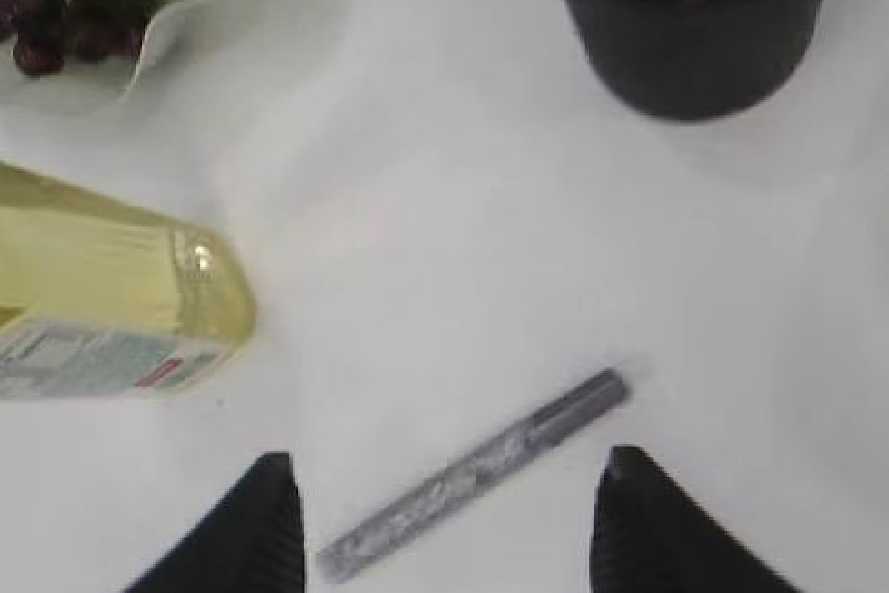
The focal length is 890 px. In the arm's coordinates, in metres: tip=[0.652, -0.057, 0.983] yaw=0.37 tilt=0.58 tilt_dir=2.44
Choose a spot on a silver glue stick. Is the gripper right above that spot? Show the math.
Silver glue stick: pixel (477, 473)
Going straight down, the gripper lands at: (597, 401)
Offset right in the image ≈ -0.041 m
Offset up in the image ≈ -0.025 m
Image right, in the arm's axes = (cos(yaw), sin(yaw)) = (cos(0.37), sin(0.37)) = (0.932, 0.362)
Image up, in the arm's axes = (-sin(yaw), cos(yaw)) = (-0.362, 0.932)
Move = offset right × image right + offset up × image up = -0.041 × (0.932, 0.362) + (-0.025) × (-0.362, 0.932) = (-0.029, -0.038) m
Goal = tip + move = (0.652, -0.057) + (-0.029, -0.038) = (0.623, -0.095) m
Length of the move = √((-0.029)² + (-0.038)²) = 0.048 m
Lined up (within 0.02 m)? 0.048 ≥ 0.02, so no
